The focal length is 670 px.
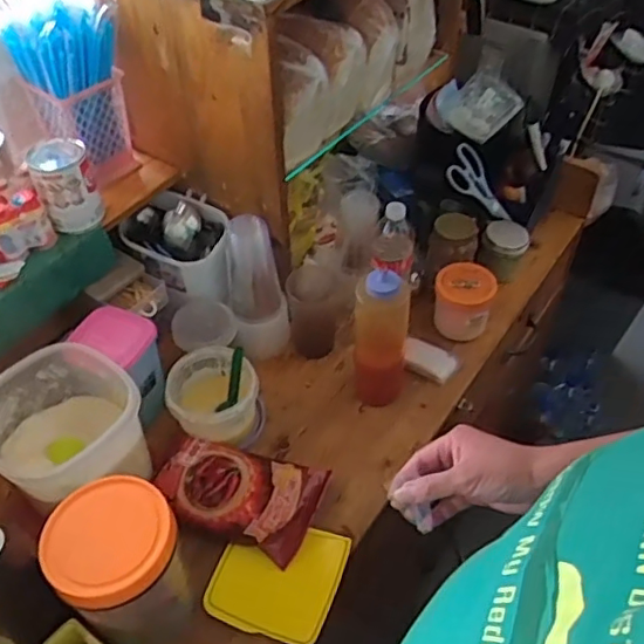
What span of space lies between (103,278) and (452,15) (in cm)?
68.6

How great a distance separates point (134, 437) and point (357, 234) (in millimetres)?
470

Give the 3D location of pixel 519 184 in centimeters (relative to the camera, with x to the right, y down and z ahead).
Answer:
(33.1, -23.1, 111.6)

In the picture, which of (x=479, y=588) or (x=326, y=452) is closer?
(x=479, y=588)

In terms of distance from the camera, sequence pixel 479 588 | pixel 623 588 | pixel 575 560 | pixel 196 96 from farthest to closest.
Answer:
pixel 196 96 → pixel 479 588 → pixel 575 560 → pixel 623 588

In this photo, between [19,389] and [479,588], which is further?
[19,389]

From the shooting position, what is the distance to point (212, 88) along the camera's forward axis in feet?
2.761

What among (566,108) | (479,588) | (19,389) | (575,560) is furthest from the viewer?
(566,108)

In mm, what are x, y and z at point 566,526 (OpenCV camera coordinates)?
(134, 112, 366)

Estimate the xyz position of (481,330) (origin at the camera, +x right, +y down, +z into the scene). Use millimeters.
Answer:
(246, 14, 1024)

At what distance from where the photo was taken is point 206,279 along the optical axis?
3.097 ft

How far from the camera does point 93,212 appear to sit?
2.858 feet

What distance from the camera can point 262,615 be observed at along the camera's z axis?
0.751 metres

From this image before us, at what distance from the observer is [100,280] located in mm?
918

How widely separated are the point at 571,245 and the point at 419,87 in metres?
0.402

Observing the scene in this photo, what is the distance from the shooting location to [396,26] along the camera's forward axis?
3.169 feet

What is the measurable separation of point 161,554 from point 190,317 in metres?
0.389

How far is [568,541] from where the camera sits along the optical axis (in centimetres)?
35.4

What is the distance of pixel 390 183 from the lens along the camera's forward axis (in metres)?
1.214

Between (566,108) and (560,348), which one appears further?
(560,348)

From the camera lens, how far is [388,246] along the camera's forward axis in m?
0.948

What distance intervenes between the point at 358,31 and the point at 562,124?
1.462 ft

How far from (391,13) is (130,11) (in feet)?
1.196
